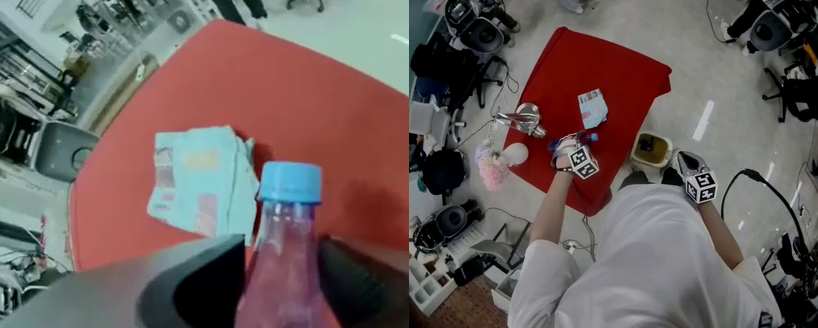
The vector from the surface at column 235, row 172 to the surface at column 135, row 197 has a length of 18.1 centimetres.
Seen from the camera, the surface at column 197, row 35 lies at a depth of 37.7 centimetres.
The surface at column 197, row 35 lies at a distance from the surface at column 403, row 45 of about 140.5 centimetres.
